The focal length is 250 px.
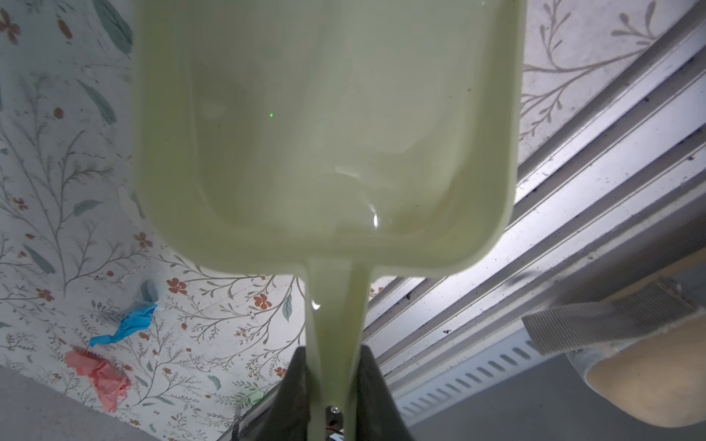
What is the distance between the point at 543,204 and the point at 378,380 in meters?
0.133

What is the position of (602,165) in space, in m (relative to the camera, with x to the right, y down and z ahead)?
(0.137, -0.025, 0.125)

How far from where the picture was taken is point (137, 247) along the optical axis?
202 mm

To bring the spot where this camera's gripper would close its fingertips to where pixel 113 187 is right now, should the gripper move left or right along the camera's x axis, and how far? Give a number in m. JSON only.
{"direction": "left", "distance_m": 0.156}

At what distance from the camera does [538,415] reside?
0.223m

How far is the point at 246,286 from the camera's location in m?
0.204

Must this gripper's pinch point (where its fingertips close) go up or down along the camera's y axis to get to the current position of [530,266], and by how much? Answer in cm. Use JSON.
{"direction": "up", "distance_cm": 2.3}

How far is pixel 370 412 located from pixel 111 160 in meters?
0.206

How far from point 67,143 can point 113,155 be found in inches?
1.31

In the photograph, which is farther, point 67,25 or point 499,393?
point 499,393

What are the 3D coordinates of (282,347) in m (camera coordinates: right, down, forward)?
(-0.046, 0.114, 0.235)

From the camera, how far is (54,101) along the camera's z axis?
0.501 ft

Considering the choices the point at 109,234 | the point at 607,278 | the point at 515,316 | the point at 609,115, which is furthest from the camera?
the point at 109,234

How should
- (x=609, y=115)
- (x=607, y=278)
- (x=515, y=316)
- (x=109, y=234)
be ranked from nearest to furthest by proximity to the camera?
(x=609, y=115), (x=607, y=278), (x=515, y=316), (x=109, y=234)

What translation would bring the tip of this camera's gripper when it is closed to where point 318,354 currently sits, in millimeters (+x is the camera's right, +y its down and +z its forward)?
(-3, -10, -15)

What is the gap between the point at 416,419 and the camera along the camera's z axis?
256 mm

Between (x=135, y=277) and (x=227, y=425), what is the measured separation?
0.808 feet

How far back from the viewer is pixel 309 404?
0.075 metres

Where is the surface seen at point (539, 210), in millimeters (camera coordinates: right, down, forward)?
(118, -5, 140)

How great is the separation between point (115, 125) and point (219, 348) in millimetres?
205

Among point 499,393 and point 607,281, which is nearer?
point 607,281

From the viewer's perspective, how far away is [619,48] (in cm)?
10.4

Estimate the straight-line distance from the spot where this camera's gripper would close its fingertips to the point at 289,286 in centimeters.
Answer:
10.7

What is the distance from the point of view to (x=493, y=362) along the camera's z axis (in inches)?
7.86

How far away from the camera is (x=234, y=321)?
228 millimetres

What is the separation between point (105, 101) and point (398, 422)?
209 mm

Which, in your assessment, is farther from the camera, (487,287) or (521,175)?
(487,287)
